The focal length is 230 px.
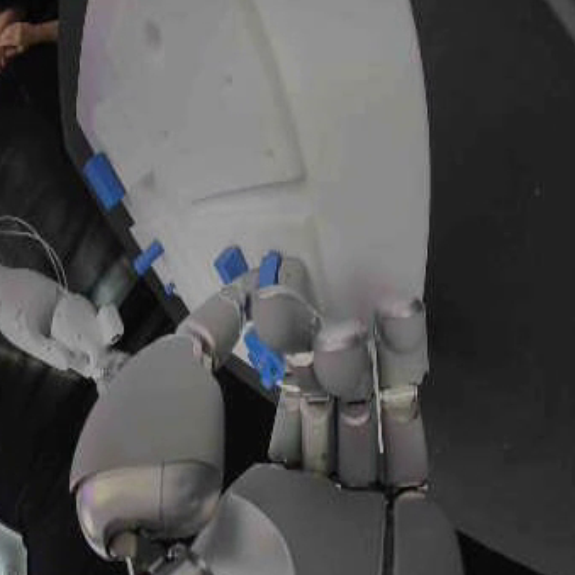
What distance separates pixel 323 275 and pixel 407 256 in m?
0.045

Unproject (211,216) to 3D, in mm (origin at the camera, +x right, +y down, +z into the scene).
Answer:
(-54, -42, 159)

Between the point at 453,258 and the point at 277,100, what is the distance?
0.273ft

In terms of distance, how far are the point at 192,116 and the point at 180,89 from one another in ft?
0.046

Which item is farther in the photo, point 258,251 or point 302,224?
point 258,251

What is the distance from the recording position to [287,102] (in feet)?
0.276

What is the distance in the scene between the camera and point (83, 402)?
940 mm

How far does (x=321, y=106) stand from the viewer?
0.079m

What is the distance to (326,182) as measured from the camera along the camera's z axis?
9.7cm

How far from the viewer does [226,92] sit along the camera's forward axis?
87 mm

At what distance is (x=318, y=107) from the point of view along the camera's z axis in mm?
80

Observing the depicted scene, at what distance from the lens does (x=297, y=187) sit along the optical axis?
107 mm

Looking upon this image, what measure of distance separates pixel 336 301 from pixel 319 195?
5.1 centimetres

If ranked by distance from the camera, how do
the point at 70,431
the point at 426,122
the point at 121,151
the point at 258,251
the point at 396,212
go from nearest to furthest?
the point at 426,122
the point at 396,212
the point at 258,251
the point at 121,151
the point at 70,431

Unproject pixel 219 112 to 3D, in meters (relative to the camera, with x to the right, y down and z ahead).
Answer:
(-0.030, -0.067, 0.096)

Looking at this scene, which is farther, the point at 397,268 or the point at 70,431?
the point at 70,431

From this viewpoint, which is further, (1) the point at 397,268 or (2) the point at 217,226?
(2) the point at 217,226

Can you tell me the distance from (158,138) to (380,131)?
0.461 feet

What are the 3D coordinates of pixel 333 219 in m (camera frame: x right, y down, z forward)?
(0.021, -0.025, 0.105)

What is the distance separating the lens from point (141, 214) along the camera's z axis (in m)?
0.257

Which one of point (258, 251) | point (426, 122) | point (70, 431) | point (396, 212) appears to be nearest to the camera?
point (426, 122)

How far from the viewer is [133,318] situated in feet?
3.659

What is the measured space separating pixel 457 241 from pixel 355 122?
5.1 centimetres
